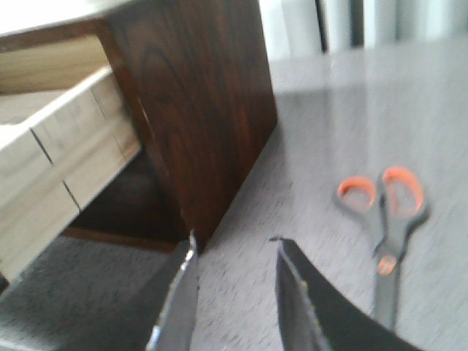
(1) Compute the distance from the fingertips to the drawer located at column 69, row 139.
Solution: 14.9 cm.
(2) Compute the distance from the fingertips to the scissors.
Solution: 21.9 cm.
